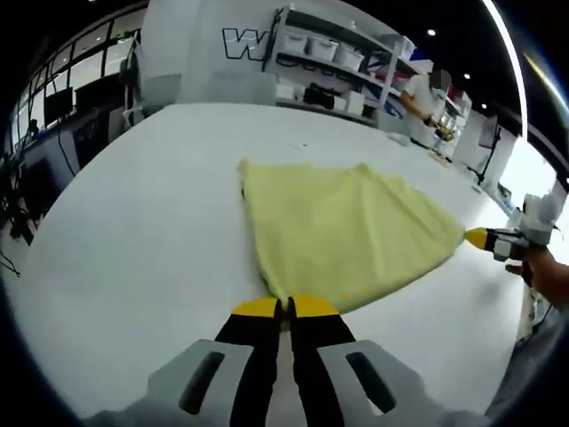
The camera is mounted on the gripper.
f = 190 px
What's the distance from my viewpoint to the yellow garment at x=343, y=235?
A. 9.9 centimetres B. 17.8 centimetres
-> B. 17.8 centimetres
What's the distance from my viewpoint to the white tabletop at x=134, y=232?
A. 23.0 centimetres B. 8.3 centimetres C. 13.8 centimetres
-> C. 13.8 centimetres
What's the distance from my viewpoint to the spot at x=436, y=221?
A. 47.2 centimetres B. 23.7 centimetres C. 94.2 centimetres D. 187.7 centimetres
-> B. 23.7 centimetres
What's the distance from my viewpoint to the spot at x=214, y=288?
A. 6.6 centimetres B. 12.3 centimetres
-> B. 12.3 centimetres
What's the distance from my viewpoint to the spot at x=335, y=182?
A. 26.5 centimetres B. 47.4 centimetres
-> A. 26.5 centimetres
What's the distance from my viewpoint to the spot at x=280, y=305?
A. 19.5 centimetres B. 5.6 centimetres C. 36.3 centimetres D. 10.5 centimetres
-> D. 10.5 centimetres
